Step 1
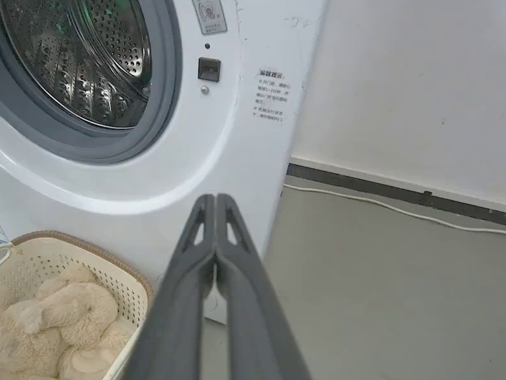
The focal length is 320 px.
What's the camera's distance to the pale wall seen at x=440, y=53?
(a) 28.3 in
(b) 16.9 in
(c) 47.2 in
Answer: (a) 28.3 in
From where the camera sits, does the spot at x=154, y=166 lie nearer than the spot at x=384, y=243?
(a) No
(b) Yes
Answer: (b) Yes
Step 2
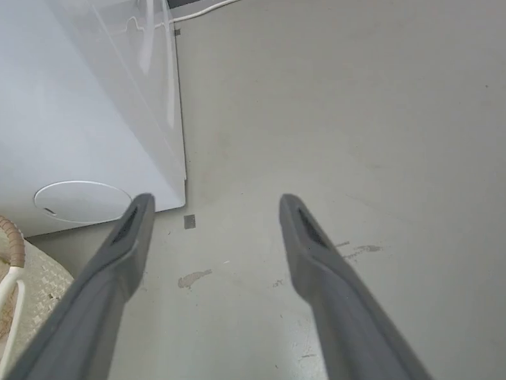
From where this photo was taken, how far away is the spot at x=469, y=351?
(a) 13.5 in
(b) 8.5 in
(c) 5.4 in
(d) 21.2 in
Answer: (a) 13.5 in
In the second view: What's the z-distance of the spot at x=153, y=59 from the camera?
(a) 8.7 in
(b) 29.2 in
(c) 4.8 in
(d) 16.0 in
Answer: (d) 16.0 in
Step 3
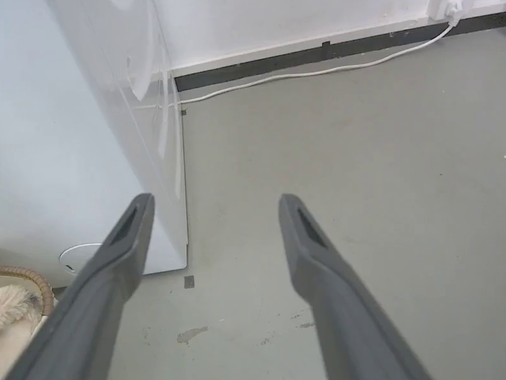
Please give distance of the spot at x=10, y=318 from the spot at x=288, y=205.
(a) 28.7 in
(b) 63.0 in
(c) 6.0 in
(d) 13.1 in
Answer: (d) 13.1 in
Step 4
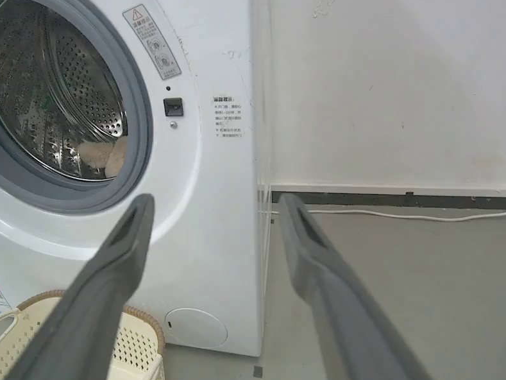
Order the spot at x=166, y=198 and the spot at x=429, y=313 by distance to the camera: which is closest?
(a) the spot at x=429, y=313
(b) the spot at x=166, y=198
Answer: (b) the spot at x=166, y=198
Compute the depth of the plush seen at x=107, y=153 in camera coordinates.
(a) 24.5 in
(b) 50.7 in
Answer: (a) 24.5 in
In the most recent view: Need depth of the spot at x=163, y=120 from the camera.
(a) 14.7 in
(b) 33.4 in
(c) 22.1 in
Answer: (a) 14.7 in
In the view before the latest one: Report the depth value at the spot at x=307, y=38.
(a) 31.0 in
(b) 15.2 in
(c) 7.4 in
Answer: (a) 31.0 in
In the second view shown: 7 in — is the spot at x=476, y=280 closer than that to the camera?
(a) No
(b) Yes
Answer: (a) No
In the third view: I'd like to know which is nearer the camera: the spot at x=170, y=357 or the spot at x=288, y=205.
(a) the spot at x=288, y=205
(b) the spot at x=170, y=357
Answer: (a) the spot at x=288, y=205
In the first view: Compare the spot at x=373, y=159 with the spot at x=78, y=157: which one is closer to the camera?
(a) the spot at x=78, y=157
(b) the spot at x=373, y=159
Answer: (a) the spot at x=78, y=157
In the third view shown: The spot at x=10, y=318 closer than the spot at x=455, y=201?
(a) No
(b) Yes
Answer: (b) Yes
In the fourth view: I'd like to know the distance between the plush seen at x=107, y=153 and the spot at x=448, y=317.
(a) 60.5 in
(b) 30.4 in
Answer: (b) 30.4 in
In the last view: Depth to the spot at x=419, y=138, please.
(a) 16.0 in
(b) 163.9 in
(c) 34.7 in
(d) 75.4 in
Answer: (c) 34.7 in
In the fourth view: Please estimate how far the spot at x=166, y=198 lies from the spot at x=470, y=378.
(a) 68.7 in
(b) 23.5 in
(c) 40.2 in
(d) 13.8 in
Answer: (b) 23.5 in
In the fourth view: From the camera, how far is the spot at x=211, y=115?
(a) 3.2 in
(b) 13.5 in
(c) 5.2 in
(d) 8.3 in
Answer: (b) 13.5 in
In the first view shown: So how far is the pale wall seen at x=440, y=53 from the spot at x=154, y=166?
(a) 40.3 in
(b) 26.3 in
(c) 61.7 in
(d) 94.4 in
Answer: (b) 26.3 in
